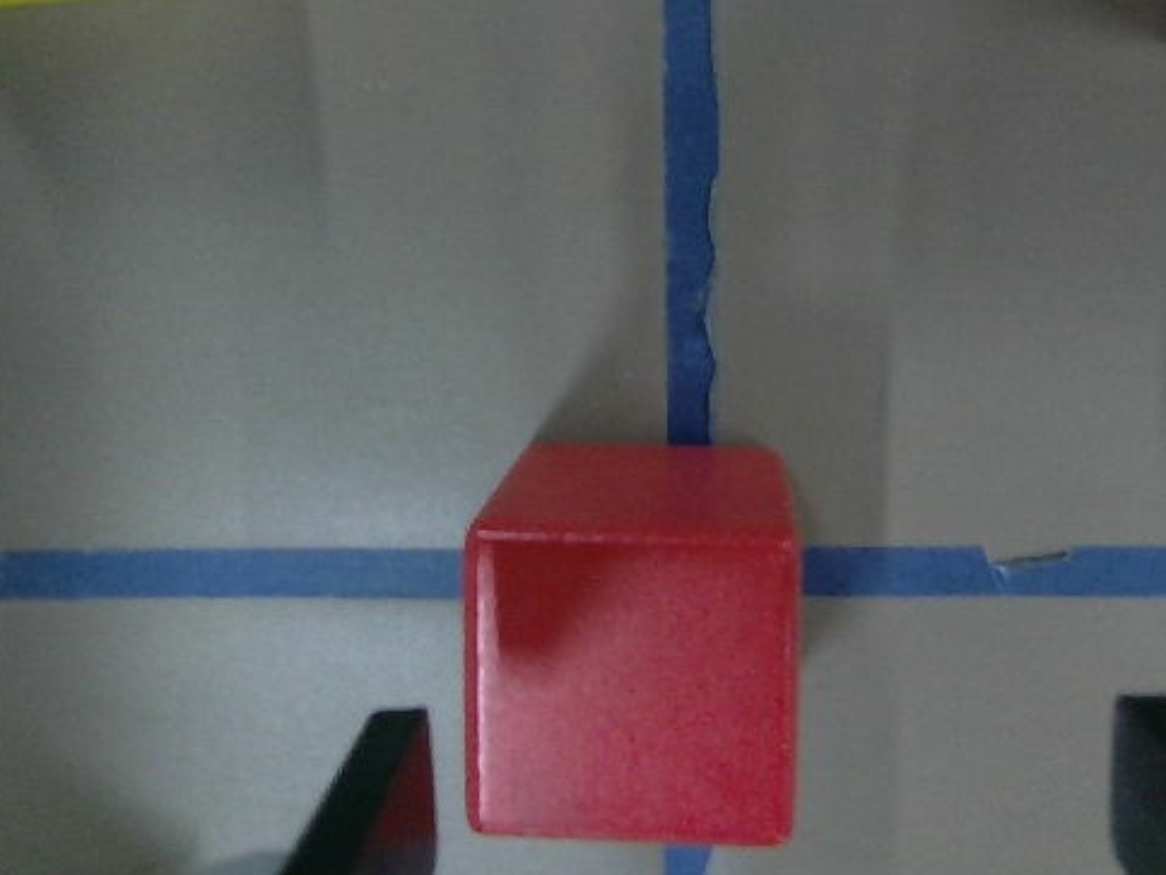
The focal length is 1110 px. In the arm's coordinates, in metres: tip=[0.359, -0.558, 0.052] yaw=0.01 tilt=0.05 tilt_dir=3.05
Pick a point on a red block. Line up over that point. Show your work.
Red block: at (632, 599)
Spot straight below the gripper: (766, 720)
Offset right in the image ≈ -0.019 m
Offset up in the image ≈ 0.019 m
Image right, in the arm's axes = (cos(yaw), sin(yaw)) = (cos(0.01), sin(0.01)) = (1.000, 0.010)
Image up, in the arm's axes = (-sin(yaw), cos(yaw)) = (-0.010, 1.000)
Move = offset right × image right + offset up × image up = -0.019 × (1.000, 0.010) + 0.019 × (-0.010, 1.000) = (-0.019, 0.019) m
New position = tip + move = (0.359, -0.558) + (-0.019, 0.019) = (0.340, -0.539) m
Distance to move = √((-0.019)² + 0.019²) = 0.027 m
Already lined up (within 0.02 m)? 0.027 ≥ 0.02, so no
